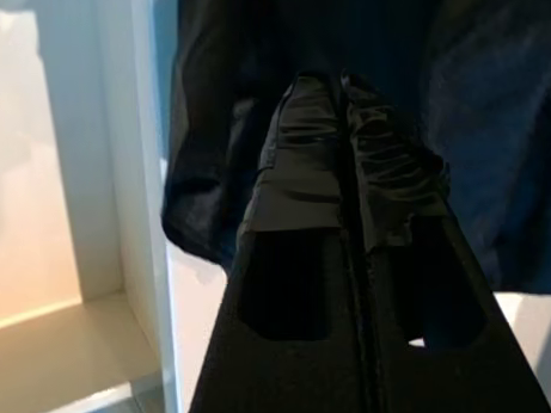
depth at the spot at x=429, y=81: 17.1 cm
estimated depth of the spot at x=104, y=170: 40.3 cm
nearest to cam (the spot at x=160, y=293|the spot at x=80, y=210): the spot at x=160, y=293
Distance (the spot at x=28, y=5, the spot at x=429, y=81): 22.3 cm
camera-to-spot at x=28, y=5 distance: 33.1 cm
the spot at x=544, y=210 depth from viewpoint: 21.6 cm
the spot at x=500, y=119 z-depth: 18.1 cm
